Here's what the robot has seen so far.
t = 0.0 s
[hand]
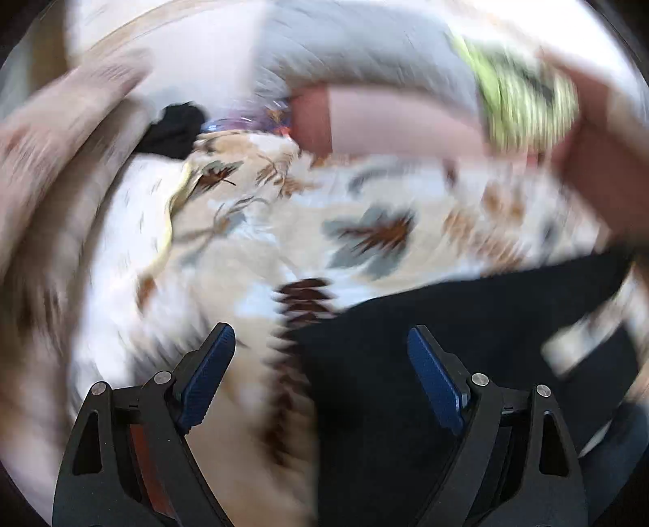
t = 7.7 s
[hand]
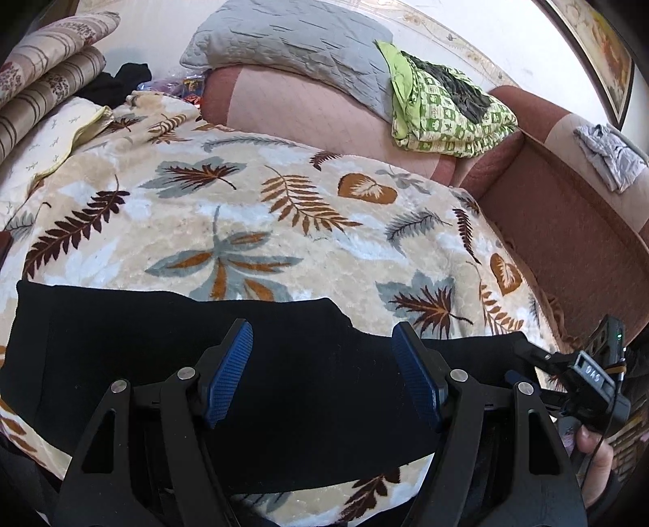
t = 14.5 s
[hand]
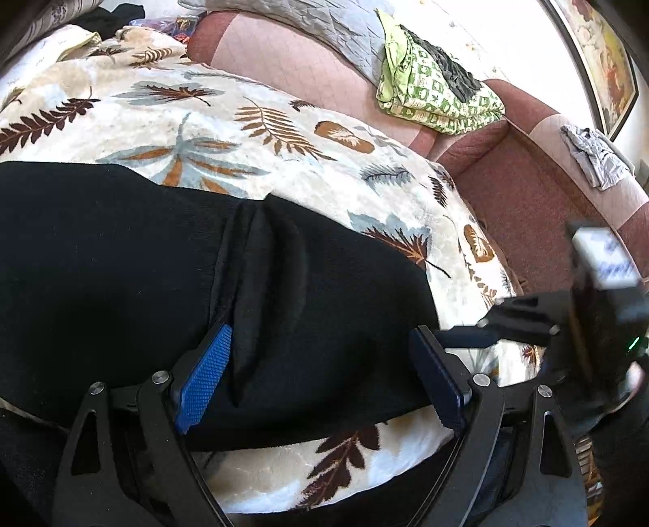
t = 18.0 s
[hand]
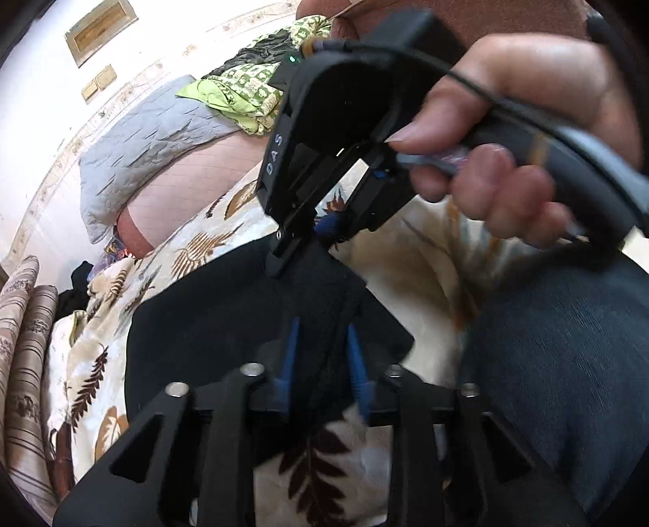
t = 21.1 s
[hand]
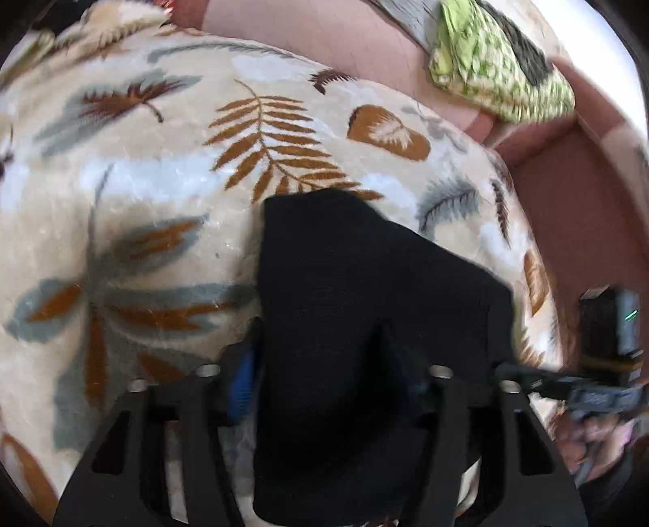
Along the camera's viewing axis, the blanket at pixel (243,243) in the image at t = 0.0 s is 0.25 metres out.
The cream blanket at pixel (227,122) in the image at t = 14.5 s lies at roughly 0.25 metres from the camera.
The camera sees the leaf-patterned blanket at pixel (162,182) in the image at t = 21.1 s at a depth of 0.12 metres.
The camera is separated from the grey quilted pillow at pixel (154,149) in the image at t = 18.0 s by 0.54 metres.
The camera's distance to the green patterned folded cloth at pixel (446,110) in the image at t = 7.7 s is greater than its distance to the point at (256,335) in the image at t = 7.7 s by 0.34 metres.
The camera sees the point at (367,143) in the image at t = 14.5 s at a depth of 0.48 metres.
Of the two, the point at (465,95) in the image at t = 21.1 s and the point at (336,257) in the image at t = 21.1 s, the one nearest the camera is the point at (336,257) in the image at t = 21.1 s.
